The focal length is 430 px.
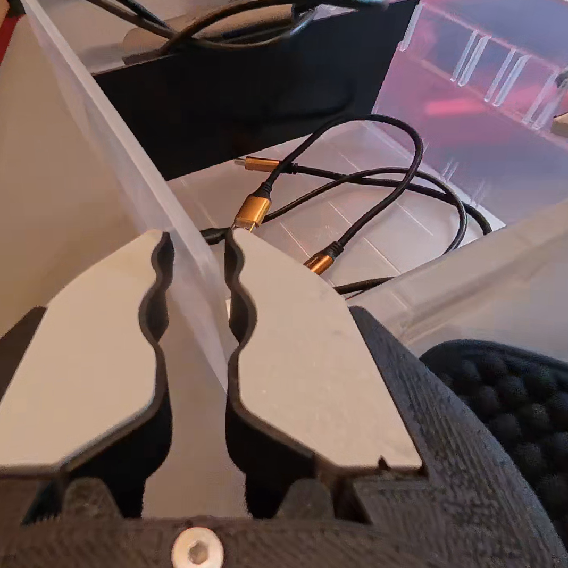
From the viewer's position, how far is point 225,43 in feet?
0.647

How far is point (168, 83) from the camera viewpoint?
0.195 metres

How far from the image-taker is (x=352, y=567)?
53mm

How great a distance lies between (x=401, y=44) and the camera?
27.1 cm

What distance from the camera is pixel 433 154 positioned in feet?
0.945

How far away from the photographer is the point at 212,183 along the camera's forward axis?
0.884 feet

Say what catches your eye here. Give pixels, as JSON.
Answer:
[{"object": "clear bin", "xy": [474, 11]}]

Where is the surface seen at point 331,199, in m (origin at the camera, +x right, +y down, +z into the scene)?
(0.023, -0.052, 0.268)

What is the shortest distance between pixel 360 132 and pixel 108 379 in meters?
0.275

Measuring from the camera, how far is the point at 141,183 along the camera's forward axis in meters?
0.140

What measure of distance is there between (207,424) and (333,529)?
0.244 m

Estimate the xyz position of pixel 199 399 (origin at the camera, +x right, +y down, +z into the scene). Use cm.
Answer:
(-6.3, 7.8, 29.2)

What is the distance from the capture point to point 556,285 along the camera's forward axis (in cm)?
32.8
